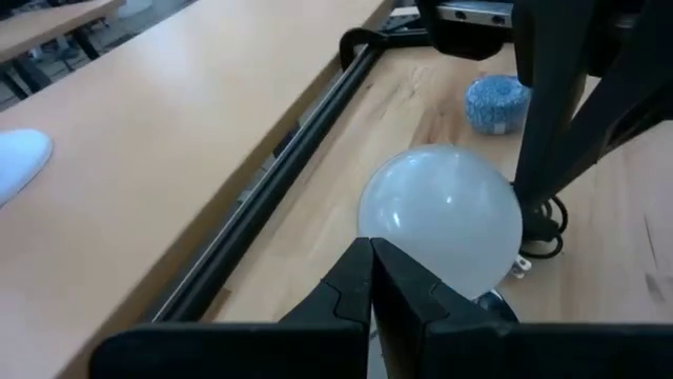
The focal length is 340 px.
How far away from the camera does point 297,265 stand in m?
0.281

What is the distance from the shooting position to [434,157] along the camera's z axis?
126 mm

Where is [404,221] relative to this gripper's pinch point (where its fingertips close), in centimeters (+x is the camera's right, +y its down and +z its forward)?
(1.2, -0.9, 0.6)

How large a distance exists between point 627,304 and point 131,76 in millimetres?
871

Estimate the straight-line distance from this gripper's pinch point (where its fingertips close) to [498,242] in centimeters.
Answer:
4.3

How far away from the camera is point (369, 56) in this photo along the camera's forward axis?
49.7 centimetres

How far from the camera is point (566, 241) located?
0.791 feet

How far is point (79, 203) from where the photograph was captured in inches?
16.31

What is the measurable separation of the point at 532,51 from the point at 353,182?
0.214 metres

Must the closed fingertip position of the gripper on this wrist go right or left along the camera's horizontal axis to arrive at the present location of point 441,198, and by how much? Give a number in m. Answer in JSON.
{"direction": "right", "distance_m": 0.024}

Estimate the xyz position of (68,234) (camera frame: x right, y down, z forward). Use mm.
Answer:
(-300, 46, 374)

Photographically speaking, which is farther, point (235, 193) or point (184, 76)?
point (184, 76)

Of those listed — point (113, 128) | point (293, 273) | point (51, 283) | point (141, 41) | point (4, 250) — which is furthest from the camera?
point (141, 41)

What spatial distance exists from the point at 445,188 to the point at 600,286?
0.567 ft

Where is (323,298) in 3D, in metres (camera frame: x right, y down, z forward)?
(-0.003, 0.020, 0.065)

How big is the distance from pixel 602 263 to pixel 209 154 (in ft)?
1.316

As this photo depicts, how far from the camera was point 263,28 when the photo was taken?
73.8 centimetres

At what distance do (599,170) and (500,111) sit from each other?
9.4 cm

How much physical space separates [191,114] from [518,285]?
0.487 metres

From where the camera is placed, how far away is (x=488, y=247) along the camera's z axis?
4.47 inches

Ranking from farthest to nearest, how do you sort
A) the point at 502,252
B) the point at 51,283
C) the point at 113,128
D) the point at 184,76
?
the point at 184,76, the point at 113,128, the point at 51,283, the point at 502,252

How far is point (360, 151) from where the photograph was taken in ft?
1.210

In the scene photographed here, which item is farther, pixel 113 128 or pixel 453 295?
pixel 113 128

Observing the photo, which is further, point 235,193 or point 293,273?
point 235,193

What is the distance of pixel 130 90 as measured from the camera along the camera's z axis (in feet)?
2.188

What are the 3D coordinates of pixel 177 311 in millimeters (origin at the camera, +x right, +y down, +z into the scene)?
(-122, 89, 255)

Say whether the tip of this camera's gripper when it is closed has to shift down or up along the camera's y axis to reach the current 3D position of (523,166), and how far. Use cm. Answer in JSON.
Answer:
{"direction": "up", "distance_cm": 2.9}
